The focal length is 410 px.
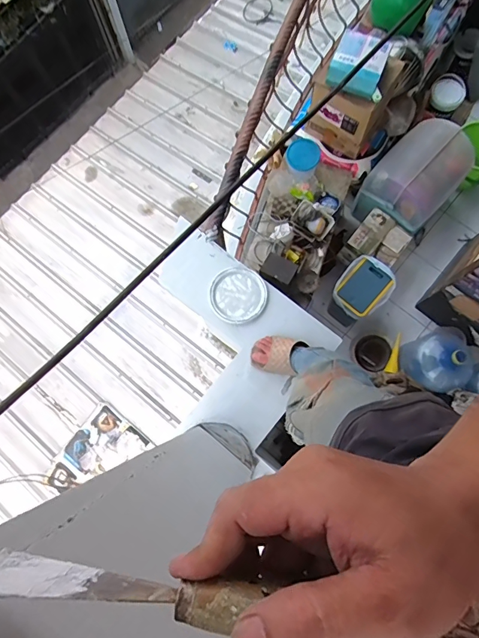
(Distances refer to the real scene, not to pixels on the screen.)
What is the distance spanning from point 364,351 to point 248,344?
2.887 feet

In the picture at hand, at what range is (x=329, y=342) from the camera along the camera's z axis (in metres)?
1.229

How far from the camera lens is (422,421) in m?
0.459

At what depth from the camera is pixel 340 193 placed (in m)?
1.942

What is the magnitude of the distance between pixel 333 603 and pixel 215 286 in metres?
1.159

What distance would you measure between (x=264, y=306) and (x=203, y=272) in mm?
219

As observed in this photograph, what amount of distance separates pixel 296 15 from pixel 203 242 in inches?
39.52

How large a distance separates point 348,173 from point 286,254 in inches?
22.00

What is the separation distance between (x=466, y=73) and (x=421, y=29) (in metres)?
0.442

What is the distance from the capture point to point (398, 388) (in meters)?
1.822

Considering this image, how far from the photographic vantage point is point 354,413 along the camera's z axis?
513 millimetres

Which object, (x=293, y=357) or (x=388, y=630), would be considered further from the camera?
(x=293, y=357)

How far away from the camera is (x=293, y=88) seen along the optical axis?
7.650 feet

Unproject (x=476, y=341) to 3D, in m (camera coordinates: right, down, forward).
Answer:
(1.125, 0.107, 1.971)

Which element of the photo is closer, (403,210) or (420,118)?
(403,210)

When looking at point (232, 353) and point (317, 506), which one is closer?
point (317, 506)

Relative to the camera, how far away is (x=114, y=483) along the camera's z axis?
0.420m

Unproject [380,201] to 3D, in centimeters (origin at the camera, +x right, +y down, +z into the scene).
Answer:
(69.4, -57.6, 204.2)

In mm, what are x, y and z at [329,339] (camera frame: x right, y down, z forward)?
(267, 61, 1231)

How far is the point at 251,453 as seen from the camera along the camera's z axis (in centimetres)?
116.4

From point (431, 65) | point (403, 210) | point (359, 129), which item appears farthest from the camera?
point (431, 65)

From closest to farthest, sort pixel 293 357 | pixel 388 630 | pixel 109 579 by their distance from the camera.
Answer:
pixel 388 630 → pixel 109 579 → pixel 293 357

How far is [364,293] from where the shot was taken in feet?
5.862
